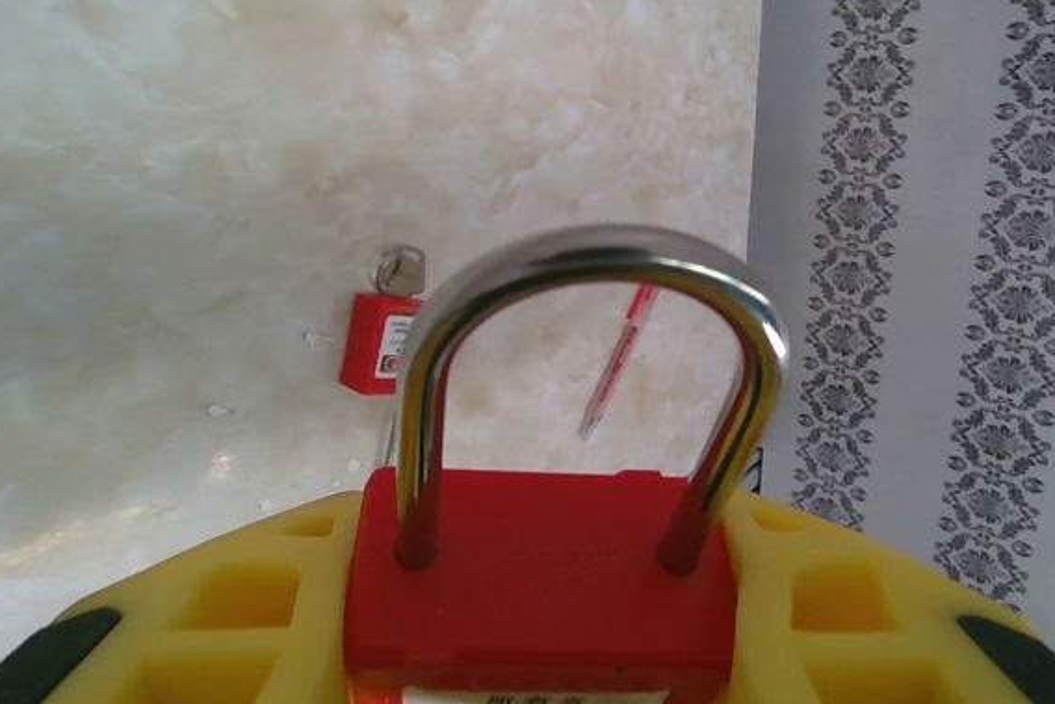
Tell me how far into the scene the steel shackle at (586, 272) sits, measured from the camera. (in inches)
2.0
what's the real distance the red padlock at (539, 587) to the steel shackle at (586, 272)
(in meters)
0.038
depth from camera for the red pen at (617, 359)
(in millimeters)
524
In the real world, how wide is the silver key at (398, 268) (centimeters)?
2.4
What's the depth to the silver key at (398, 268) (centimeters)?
36.0
